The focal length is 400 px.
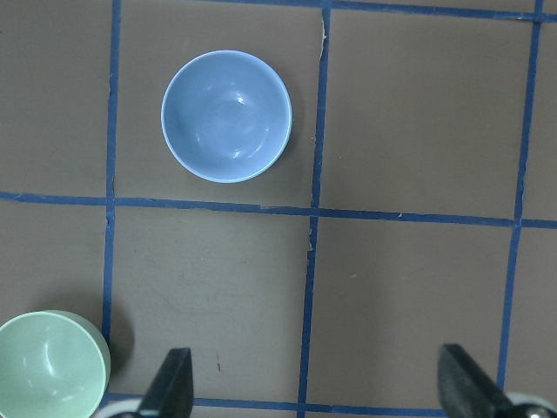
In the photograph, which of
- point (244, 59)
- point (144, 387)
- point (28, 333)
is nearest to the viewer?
point (244, 59)

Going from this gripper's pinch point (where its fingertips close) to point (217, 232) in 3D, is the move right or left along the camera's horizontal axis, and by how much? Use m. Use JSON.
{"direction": "left", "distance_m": 0.088}

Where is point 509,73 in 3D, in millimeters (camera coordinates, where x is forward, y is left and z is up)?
(468, -266, 159)

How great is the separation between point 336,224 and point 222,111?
0.609 feet

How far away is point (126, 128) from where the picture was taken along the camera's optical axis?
471mm

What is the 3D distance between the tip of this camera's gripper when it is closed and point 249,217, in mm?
325

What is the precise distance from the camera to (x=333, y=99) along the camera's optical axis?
46.9 centimetres

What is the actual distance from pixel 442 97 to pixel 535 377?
35.8cm

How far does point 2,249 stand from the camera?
48.0 centimetres

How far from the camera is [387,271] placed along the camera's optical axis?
482 millimetres

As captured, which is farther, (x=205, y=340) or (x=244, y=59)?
(x=205, y=340)

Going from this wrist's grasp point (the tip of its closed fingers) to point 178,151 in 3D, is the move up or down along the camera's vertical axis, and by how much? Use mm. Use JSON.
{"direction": "up", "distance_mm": 118}

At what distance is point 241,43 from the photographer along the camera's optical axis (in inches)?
18.29

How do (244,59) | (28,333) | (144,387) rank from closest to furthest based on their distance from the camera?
1. (244,59)
2. (28,333)
3. (144,387)

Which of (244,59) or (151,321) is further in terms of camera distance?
(151,321)

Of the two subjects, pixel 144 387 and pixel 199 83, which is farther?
pixel 144 387

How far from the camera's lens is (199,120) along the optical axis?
0.453 metres

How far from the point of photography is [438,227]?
479mm

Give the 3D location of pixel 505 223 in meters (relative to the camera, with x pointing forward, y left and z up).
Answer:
(0.479, -0.266, -0.015)

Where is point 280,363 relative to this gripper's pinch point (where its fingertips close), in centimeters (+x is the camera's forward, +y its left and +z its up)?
(32.9, 1.3, -12.8)

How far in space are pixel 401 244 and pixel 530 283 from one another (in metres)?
0.163

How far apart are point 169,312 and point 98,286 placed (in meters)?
0.090

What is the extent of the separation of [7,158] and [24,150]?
0.023 m

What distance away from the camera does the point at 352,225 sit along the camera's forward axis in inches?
18.84

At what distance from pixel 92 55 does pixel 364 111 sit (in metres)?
0.321

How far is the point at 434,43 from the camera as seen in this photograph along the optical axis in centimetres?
46.5

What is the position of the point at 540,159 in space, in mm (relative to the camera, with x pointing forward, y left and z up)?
(474, -306, 60)
